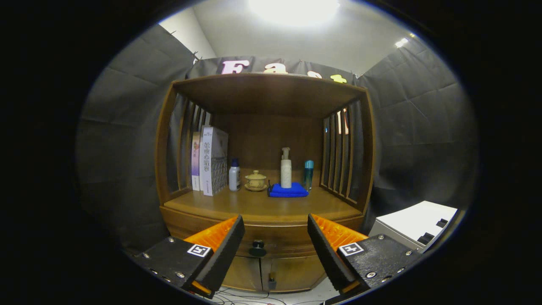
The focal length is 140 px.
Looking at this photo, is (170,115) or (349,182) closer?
(170,115)

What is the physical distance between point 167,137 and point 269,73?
31.4cm

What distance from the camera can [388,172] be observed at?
0.75 meters

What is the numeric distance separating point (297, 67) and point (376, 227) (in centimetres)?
155.2

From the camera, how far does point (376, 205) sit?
2.595ft

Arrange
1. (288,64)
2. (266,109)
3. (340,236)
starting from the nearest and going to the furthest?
(340,236) < (266,109) < (288,64)

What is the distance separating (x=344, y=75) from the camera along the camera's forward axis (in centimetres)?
112.6

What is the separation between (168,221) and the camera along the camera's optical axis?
0.25m

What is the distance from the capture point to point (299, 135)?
608 millimetres

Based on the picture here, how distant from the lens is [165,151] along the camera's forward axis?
0.900 ft

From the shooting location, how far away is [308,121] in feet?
1.99

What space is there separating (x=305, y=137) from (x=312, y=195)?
0.30m

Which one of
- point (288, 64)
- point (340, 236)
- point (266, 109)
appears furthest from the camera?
point (288, 64)

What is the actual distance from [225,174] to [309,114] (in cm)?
45.2

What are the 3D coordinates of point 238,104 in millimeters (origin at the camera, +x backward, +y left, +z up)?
(-459, 134, 224)

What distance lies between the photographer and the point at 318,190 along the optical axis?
0.52 metres

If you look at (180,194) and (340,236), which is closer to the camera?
(340,236)

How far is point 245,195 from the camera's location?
1.438 ft

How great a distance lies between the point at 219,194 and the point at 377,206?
42.03 inches

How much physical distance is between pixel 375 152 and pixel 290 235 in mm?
303

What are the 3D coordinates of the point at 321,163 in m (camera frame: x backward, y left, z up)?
(-0.607, -0.212, -0.027)

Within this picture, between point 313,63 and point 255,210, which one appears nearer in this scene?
point 255,210

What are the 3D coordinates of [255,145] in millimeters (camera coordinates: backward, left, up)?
(-601, 87, 65)
